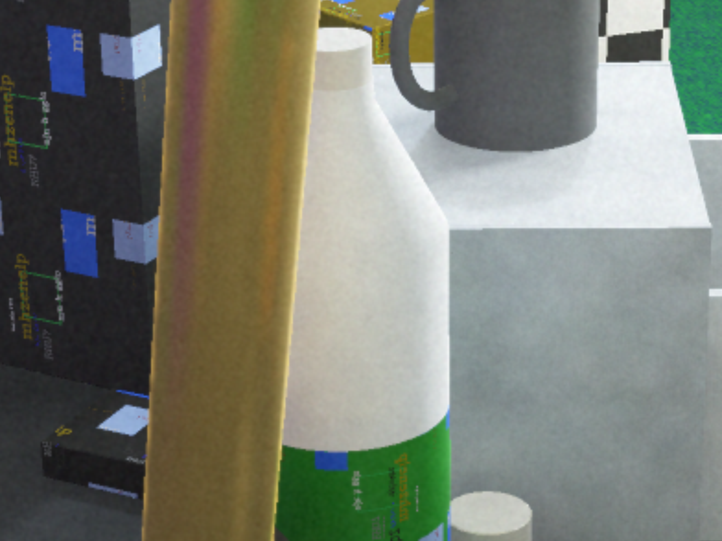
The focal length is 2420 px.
Estimate the distance that separates pixel <590, 166> and the bottle seen at <367, 437>. No need to be exact.
Approx. 28 centimeters.
Relative to the camera, is pixel <590, 166> farther off than the bottle seen at <367, 437>? (Y/N)
Y.
Can you tell how far pixel <643, 276> is from the camera? No need to be exact.
Approx. 112 centimeters.
Find the depth of pixel <159, 15>. No need to be exact.
Approx. 129 centimeters.
